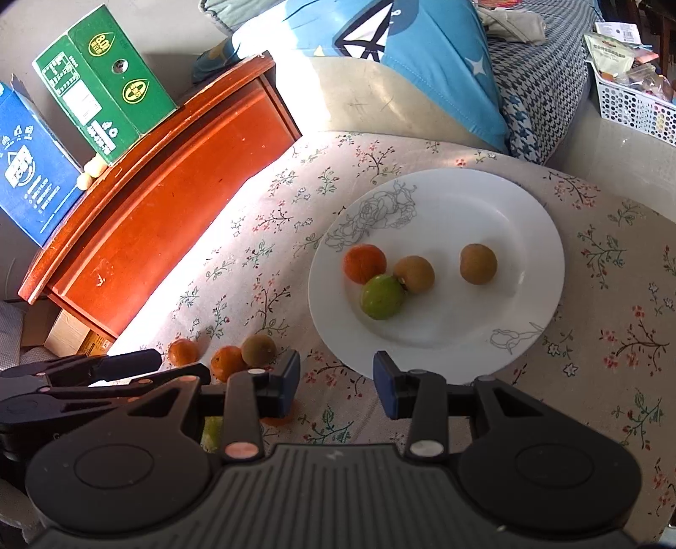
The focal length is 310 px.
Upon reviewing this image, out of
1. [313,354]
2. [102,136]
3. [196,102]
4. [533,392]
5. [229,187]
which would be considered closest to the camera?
[533,392]

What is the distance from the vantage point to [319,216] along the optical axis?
339mm

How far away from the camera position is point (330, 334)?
9.11 inches

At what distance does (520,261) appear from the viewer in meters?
0.202

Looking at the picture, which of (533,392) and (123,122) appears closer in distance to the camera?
(533,392)

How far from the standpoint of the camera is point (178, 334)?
0.332 meters

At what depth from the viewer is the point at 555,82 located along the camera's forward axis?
0.400 meters

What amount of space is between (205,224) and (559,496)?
0.485 metres

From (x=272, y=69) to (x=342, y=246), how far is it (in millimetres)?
333

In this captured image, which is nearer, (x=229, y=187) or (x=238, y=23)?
(x=229, y=187)

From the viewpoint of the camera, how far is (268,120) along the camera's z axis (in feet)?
1.442

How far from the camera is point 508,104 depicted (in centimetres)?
29.1

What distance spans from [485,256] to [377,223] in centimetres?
11.5

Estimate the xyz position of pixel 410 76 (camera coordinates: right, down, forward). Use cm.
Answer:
(7.8, -21.0, 26.2)

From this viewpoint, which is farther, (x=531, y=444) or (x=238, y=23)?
(x=238, y=23)

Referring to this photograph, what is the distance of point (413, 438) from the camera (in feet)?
0.200

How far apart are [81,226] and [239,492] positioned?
1.349ft

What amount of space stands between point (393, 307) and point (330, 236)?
0.106 m

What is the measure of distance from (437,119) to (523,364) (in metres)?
0.262

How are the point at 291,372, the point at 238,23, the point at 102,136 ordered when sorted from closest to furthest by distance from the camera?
the point at 291,372 → the point at 102,136 → the point at 238,23

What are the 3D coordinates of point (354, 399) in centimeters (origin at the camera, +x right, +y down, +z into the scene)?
(1.5, 8.1, 20.9)

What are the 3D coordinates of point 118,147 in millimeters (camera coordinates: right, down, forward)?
(-266, -169, 296)

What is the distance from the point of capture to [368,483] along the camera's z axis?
0.156 feet
